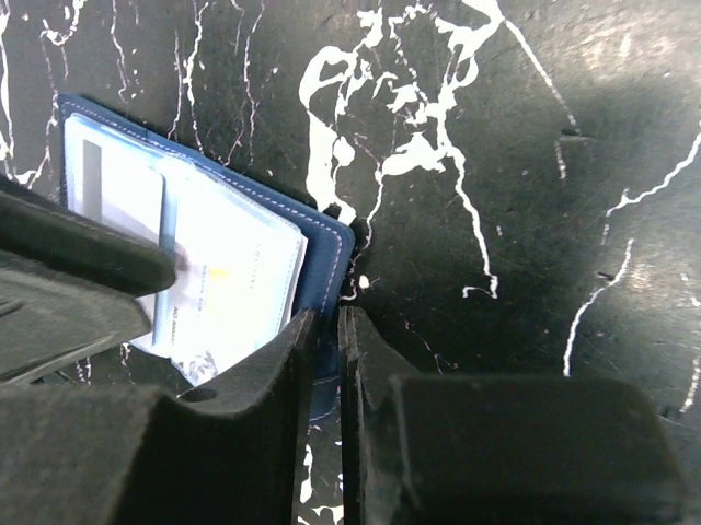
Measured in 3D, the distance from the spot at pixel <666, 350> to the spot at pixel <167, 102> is 18.4 centimeters.
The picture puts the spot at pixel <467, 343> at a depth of 13.5 centimeters.
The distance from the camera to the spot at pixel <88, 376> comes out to 26.5 centimeters.
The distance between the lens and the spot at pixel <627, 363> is 11.4 centimeters.
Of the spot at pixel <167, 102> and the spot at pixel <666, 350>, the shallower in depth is the spot at pixel <666, 350>.
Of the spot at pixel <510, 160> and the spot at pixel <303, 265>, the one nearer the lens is the spot at pixel <510, 160>.
